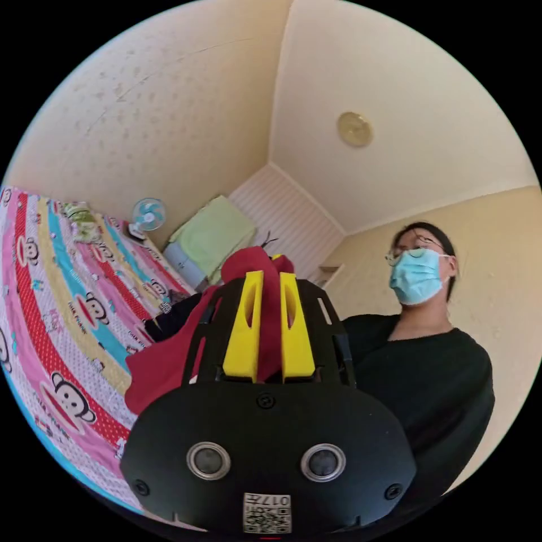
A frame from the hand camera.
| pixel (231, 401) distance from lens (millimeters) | 45 |
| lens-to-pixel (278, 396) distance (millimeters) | 47 |
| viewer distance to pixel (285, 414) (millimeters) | 42 |
